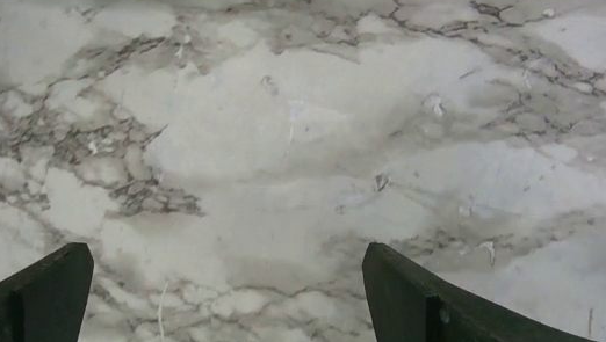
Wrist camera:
[INFO] viewer distance to the spot at (257, 0) (cm): 27.8
[INFO] viewer distance to the spot at (519, 334) (cm): 8.6
[INFO] viewer distance to the spot at (294, 255) (cm): 27.3
[INFO] viewer distance to the spot at (362, 297) (cm): 26.1
[INFO] viewer distance to the spot at (333, 20) (cm): 26.5
[INFO] viewer distance to the spot at (134, 199) (cm): 30.6
